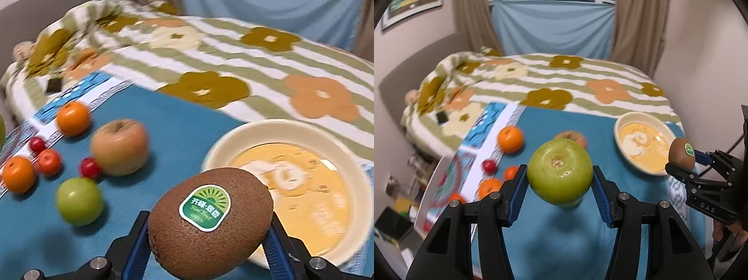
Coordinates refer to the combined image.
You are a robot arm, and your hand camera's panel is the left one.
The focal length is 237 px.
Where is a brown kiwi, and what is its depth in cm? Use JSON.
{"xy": [211, 229], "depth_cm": 9.4}
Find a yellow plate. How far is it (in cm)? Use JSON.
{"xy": [358, 199], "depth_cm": 23.7}
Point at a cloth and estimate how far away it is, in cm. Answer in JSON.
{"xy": [190, 134], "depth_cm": 34.3}
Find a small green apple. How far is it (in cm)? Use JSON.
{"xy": [80, 202], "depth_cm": 21.6}
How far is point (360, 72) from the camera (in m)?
0.825
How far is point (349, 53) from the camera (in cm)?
93.5
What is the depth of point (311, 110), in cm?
67.8
